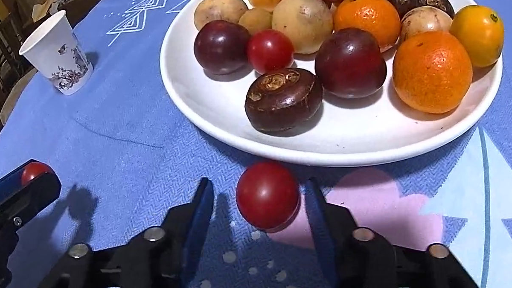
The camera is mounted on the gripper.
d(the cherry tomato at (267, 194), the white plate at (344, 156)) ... 3.6 cm.
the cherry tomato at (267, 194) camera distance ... 11.0 cm.
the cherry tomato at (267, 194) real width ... 3.2 cm.
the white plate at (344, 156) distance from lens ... 9.9 cm.
